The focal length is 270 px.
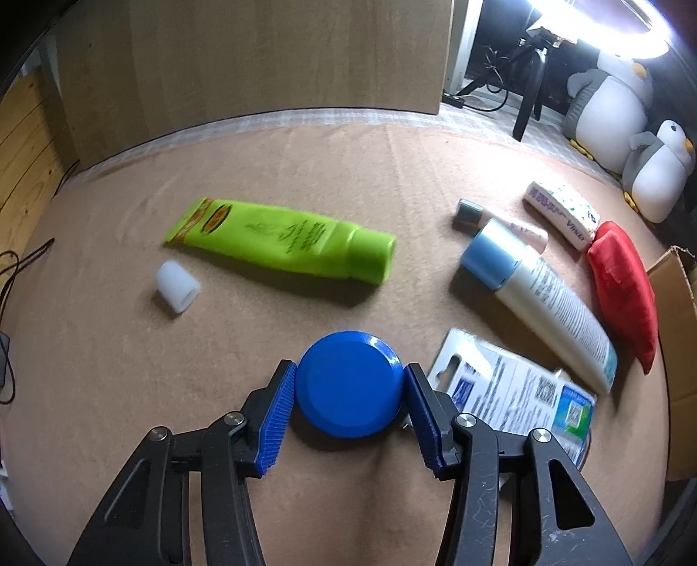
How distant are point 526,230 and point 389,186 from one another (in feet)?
0.346

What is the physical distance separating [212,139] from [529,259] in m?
0.307

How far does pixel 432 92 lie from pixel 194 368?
1.151 ft

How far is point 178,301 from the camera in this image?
132mm

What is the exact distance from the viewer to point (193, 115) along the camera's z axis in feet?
0.767

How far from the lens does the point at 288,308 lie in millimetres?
141

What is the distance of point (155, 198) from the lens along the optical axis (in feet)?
0.599

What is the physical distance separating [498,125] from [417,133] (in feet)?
0.522

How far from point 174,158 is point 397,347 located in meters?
0.283

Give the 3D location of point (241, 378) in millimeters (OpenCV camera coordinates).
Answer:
(-55, 41, 123)

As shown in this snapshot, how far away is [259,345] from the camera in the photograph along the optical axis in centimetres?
13.1

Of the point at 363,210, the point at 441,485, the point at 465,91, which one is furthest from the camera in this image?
the point at 465,91

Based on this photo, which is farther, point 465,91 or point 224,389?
point 465,91

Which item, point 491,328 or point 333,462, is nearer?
point 333,462

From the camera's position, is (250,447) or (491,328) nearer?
(250,447)

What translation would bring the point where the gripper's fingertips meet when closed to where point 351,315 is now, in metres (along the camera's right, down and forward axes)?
(0.001, -0.025, 0.010)

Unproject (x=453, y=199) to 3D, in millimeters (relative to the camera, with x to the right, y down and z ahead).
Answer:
(79, -75, 185)

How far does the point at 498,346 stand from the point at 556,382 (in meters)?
0.042

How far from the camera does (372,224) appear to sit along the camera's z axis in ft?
0.554

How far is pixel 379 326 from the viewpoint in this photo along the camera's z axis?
0.138m

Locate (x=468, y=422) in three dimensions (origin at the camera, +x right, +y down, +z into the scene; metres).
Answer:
(0.037, 0.040, 0.072)

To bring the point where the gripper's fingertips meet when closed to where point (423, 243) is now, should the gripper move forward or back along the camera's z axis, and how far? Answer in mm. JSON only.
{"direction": "forward", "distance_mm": 33}

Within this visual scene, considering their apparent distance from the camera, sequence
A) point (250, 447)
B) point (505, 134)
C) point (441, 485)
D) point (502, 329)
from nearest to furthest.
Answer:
1. point (250, 447)
2. point (441, 485)
3. point (502, 329)
4. point (505, 134)

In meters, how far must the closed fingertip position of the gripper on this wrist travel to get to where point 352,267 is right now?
0.050

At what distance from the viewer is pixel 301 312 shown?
0.460ft

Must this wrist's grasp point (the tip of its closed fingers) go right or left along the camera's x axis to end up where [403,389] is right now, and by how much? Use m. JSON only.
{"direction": "right", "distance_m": 0.023}

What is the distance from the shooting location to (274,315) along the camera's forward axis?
139mm
